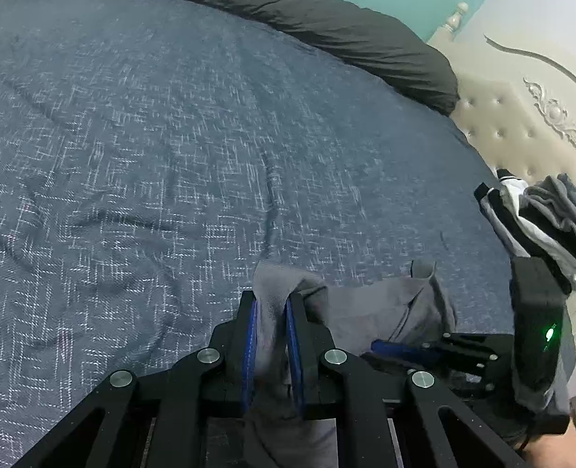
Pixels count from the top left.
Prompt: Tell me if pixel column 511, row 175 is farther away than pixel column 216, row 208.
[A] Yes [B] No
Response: [A] Yes

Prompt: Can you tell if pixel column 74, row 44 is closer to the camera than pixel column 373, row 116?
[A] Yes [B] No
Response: [A] Yes

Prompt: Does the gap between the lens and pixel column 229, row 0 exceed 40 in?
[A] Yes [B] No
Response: [B] No

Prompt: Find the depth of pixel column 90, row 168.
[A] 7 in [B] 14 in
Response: [A] 7 in

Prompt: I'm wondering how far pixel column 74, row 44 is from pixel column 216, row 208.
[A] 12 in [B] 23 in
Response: [A] 12 in

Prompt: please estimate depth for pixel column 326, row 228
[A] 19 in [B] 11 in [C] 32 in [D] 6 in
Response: [B] 11 in

